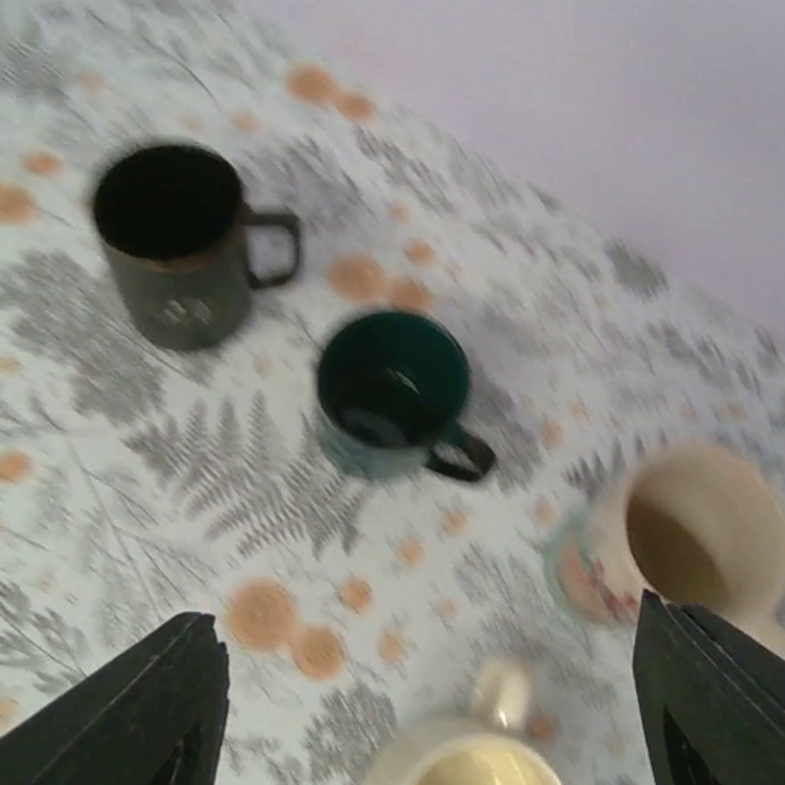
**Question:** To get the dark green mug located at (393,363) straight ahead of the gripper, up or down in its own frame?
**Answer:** down

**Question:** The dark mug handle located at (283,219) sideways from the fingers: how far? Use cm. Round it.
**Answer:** left: 10 centimeters

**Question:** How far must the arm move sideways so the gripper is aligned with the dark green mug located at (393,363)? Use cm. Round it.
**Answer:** left: 4 centimeters

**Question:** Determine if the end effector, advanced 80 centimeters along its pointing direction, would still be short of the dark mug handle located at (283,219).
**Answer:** no

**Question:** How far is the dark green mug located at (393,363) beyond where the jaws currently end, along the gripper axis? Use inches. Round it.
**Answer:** roughly 14 inches

